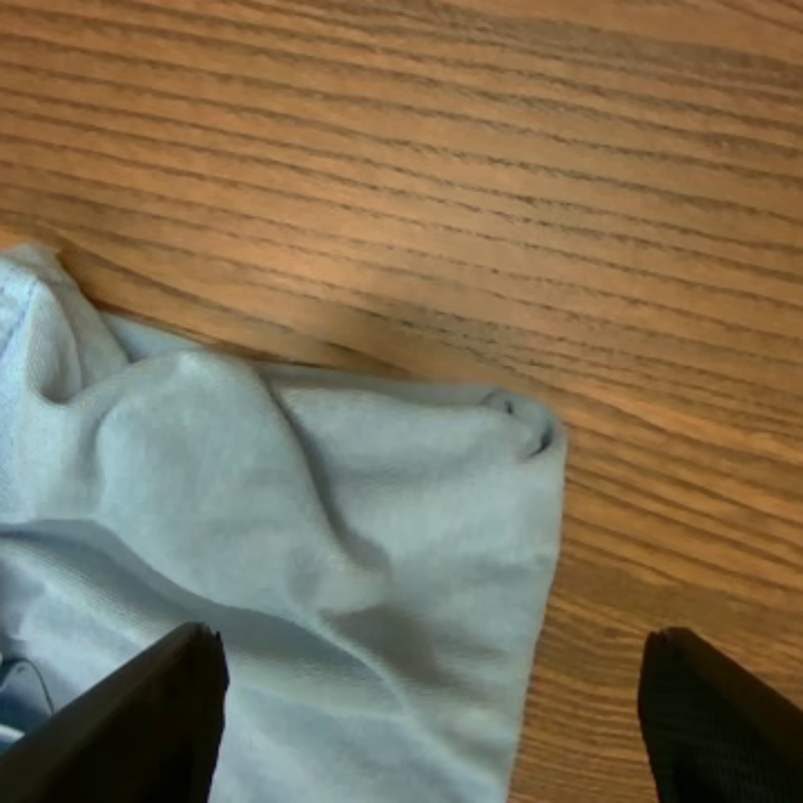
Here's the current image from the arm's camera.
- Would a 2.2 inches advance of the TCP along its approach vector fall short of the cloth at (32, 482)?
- Yes
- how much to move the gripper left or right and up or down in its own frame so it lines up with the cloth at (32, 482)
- 3.8 inches left, 0.8 inches down
